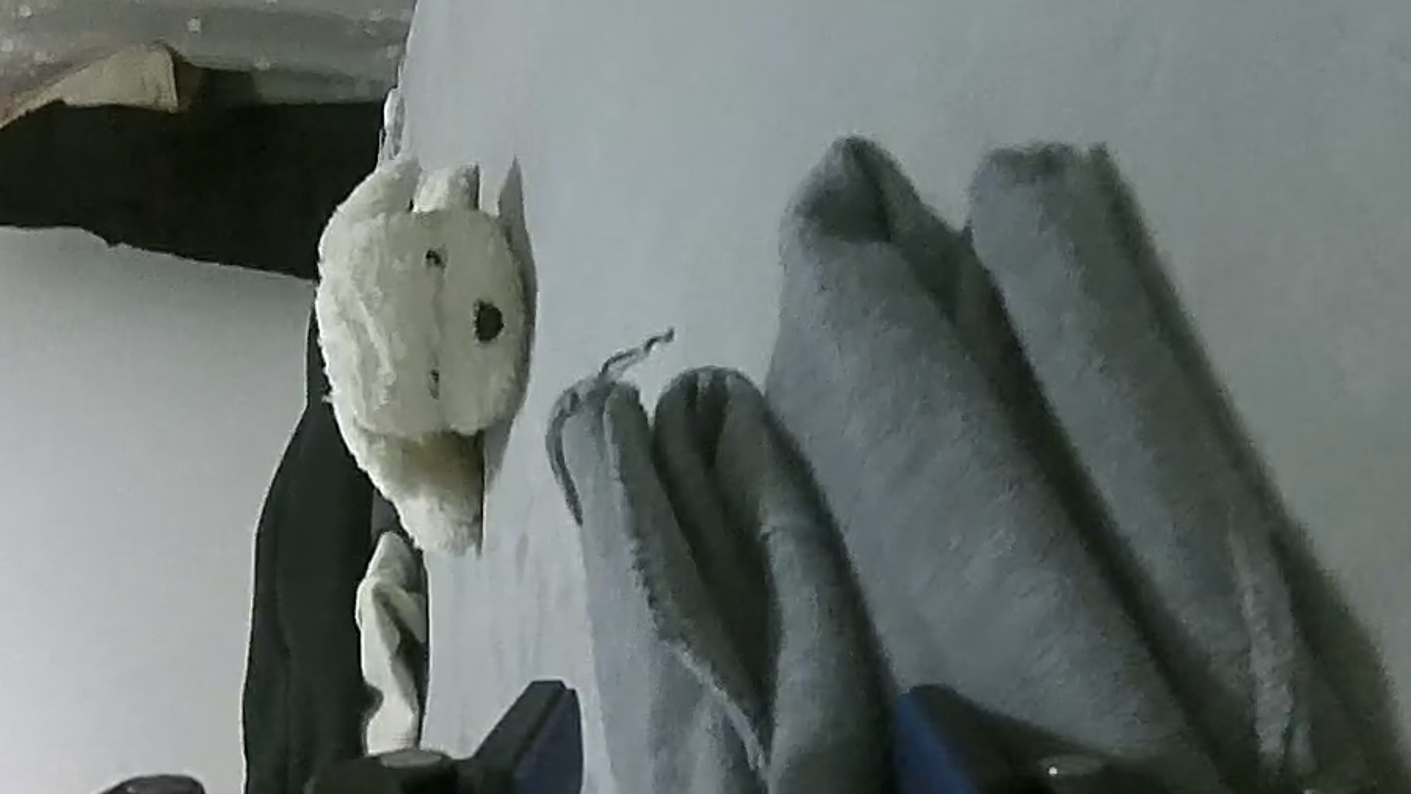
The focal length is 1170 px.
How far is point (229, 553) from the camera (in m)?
2.097
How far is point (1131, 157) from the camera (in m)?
0.173
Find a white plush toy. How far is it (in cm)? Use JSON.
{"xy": [420, 305], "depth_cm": 60.3}
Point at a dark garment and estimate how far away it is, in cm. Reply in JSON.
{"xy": [229, 184], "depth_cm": 235.8}
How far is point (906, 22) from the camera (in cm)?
24.4
